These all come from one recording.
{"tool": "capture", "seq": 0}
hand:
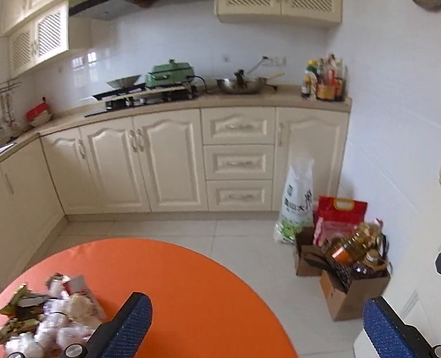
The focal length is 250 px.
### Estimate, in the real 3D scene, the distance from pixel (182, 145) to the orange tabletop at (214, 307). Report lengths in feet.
4.3 feet

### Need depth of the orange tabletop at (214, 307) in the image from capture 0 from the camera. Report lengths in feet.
1.2 feet

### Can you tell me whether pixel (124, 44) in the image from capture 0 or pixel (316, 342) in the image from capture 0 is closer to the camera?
pixel (316, 342) in the image from capture 0

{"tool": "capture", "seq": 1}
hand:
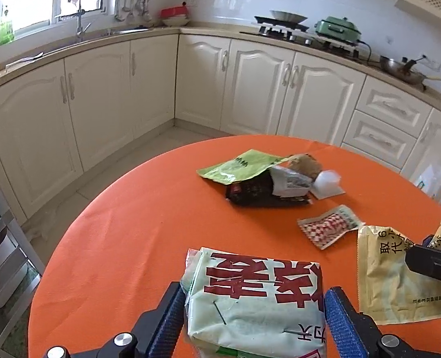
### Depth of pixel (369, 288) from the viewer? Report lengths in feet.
0.6 feet

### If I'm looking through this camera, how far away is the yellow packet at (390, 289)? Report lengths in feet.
0.5 feet

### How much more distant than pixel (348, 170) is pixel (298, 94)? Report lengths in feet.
3.6 feet

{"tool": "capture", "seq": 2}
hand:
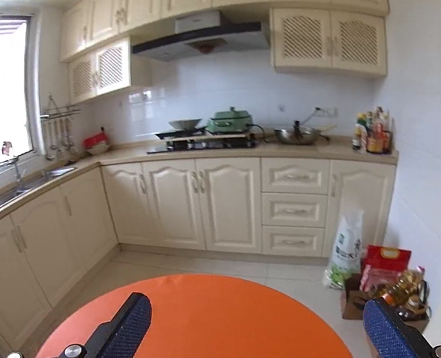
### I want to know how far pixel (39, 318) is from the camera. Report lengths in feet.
4.1 feet

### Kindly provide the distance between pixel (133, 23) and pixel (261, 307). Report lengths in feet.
7.3 feet

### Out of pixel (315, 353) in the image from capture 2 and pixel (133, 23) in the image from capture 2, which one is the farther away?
pixel (133, 23) in the image from capture 2

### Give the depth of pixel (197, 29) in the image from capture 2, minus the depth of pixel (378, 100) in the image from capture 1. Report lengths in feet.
1.3 feet

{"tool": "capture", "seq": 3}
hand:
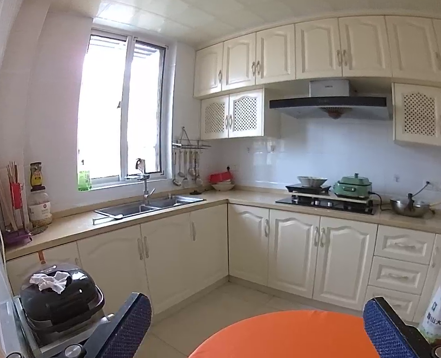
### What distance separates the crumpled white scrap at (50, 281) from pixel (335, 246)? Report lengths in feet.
6.1 feet

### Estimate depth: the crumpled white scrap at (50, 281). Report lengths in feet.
2.3 feet

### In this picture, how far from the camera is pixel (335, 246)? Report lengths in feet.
6.0 feet

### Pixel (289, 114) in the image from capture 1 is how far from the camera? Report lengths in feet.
5.3 feet

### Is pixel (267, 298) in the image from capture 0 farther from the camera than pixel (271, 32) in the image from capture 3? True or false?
false

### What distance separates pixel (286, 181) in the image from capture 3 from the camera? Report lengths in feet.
8.9 feet

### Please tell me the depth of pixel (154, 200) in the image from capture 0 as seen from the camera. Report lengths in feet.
5.9 feet

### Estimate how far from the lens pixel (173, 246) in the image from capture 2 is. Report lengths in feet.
6.8 feet

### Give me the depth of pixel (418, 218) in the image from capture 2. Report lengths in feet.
3.3 feet

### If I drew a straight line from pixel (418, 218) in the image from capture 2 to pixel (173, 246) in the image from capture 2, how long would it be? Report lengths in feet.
5.7 feet

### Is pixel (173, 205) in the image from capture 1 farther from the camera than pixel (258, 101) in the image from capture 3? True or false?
false

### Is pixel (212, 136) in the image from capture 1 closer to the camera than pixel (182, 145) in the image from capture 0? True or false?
false

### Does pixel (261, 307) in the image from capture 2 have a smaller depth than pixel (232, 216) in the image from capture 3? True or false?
true

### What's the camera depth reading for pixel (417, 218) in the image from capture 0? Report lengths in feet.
2.4 feet

